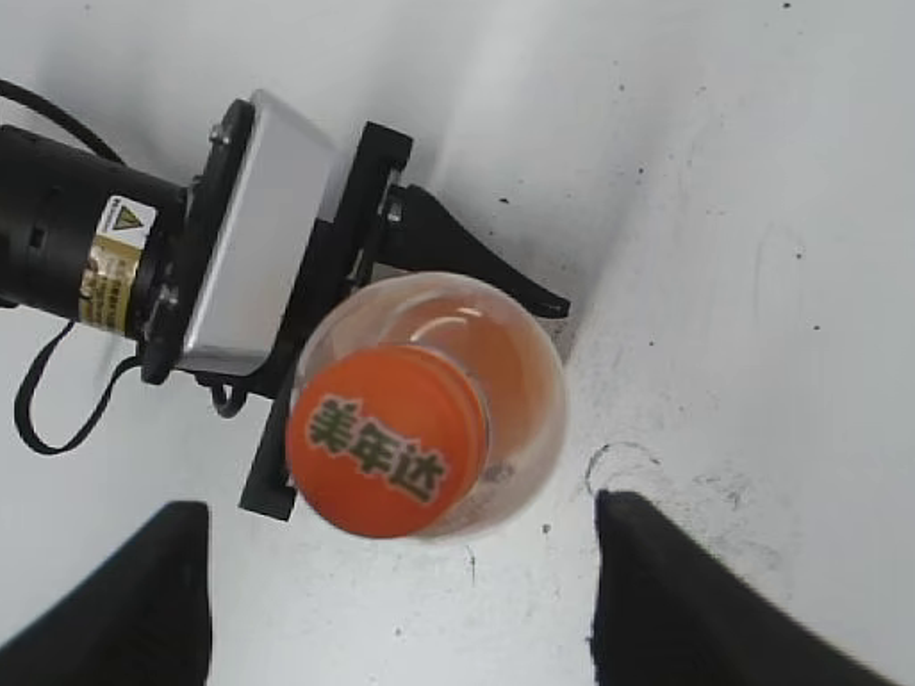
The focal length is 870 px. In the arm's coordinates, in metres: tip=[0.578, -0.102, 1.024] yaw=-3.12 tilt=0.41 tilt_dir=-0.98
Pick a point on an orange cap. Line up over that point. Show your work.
Orange cap: at (389, 439)
Where the gripper would land: (423, 538)
Gap right in the picture ≈ -0.006 m
Gap up in the picture ≈ 0.015 m
Picture right, in the arm's axes = (cos(yaw), sin(yaw)) = (cos(-3.12), sin(-3.12)) = (-1.000, -0.022)
Picture up, in the arm's axes = (-sin(yaw), cos(yaw)) = (0.022, -1.000)
Move = gap right × picture right + gap up × picture up = -0.006 × (-1.000, -0.022) + 0.015 × (0.022, -1.000) = (0.006, -0.015) m
Goal = tip + move = (0.578, -0.102) + (0.006, -0.015) = (0.584, -0.117) m
Length of the move = √(0.006² + (-0.015)²) = 0.016 m
Lined up already (within 0.02 m)? 0.016 < 0.02, so yes
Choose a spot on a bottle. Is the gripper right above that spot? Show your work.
Bottle: at (428, 417)
Where the gripper would land: (423, 538)
Gap right in the picture ≈ 0.000 m
Gap up in the picture ≈ 0.019 m
Picture right, in the arm's axes = (cos(yaw), sin(yaw)) = (cos(-3.12), sin(-3.12)) = (-1.000, -0.022)
Picture up, in the arm's axes = (-sin(yaw), cos(yaw)) = (0.022, -1.000)
Move = gap right × picture right + gap up × picture up = 0.000 × (-1.000, -0.022) + 0.019 × (0.022, -1.000) = (0.000, -0.019) m
Goal = tip + move = (0.578, -0.102) + (0.000, -0.019) = (0.578, -0.121) m
Length of the move = √(0.000² + (-0.019)²) = 0.019 m
Lined up (within 0.02 m)? 0.019 < 0.02, so yes
